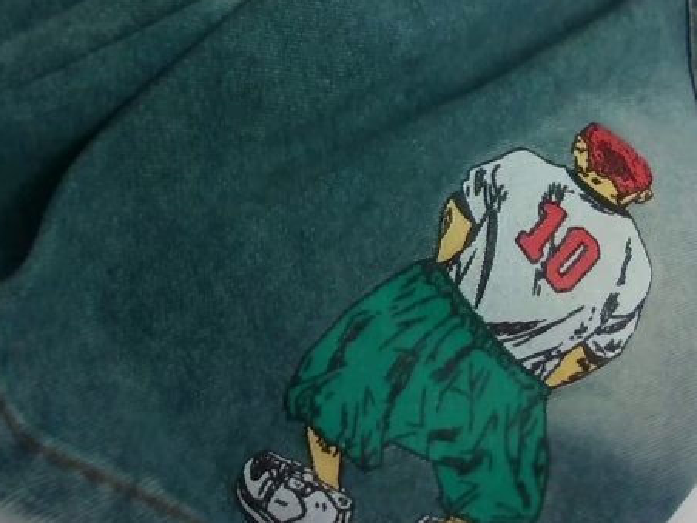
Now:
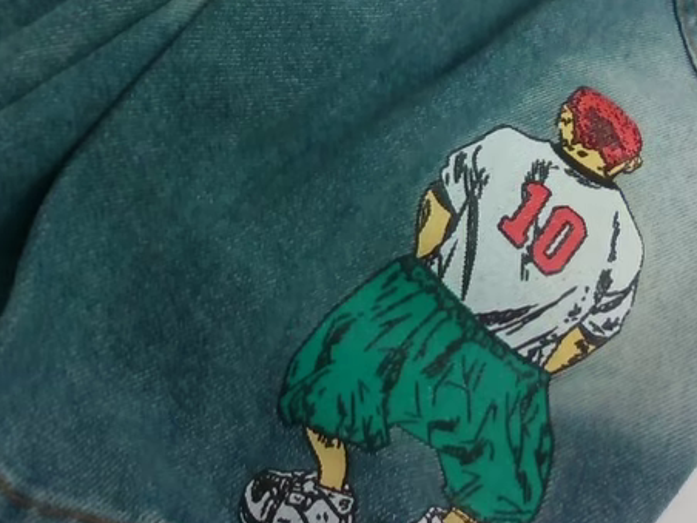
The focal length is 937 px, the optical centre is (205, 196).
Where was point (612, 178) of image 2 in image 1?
[625, 206]
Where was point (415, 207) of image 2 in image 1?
[437, 213]
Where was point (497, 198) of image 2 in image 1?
[515, 213]
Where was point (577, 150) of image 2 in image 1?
[591, 177]
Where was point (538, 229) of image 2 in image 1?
[554, 246]
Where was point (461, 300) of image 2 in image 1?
[474, 308]
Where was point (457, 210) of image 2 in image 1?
[477, 221]
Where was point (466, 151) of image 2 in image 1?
[485, 168]
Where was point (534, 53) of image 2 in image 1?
[556, 83]
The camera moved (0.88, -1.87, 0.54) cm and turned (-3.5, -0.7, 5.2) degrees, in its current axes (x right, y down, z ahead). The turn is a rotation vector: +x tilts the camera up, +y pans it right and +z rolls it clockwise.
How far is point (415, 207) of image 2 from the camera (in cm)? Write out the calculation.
Match in image 1: (437, 213)
Lens distortion: small
With the camera's turn undone = (437, 213) rotated by (3.5, 0.7, -5.2) degrees = (448, 134)
Parallax in y = 134 - 207 = -73 px
Pixels from centre = 134 - 196 = -62 px
Depth = (focal length × move down - pixels from centre × move ahead) / parallax = (937 × (-1.87) - (-62) × 0.54) / (-73) = (-1752.19 - (-33.48)) / (-73) = -1718.71 / (-73) = 23.5 cm
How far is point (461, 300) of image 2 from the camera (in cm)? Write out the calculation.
Match in image 1: (474, 308)
Lens distortion: small
With the camera's turn undone = (474, 308) rotated by (3.5, 0.7, -5.2) degrees = (492, 225)
Parallax in y = 225 - 300 = -75 px
Pixels from centre = 225 - 196 = 29 px
Depth = (focal length × move down - pixels from centre × move ahead) / parallax = (937 × (-1.87) - 29 × 0.54) / (-75) = (-1752.19 - 15.66) / (-75) = -1767.85 / (-75) = 23.6 cm
